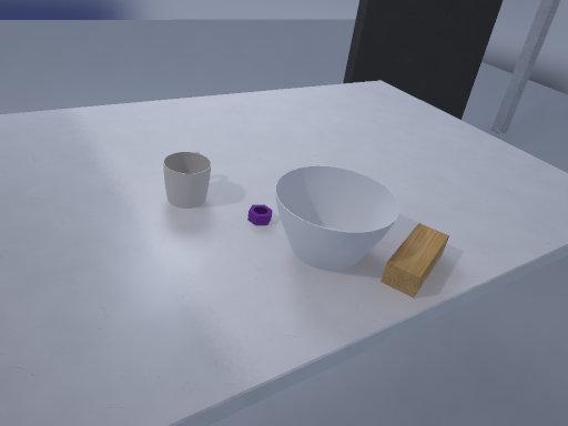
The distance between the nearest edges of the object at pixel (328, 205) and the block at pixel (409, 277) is 2.5 cm.
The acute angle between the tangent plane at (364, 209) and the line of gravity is 22°.
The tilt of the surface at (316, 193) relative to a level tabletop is 68°.
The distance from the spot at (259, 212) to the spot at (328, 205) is 10.7 cm.
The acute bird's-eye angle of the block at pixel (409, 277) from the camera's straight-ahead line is 28°.
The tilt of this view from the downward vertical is 57°.
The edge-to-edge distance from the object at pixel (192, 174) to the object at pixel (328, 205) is 11.8 cm.
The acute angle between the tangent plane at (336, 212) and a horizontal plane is 65°.
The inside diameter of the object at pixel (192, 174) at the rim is 6.8 cm.
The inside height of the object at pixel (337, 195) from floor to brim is 8.5 cm.
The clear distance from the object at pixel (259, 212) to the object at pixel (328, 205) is 3.4 cm.
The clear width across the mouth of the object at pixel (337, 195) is 16.5 cm.
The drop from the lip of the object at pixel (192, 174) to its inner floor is 6.1 cm.
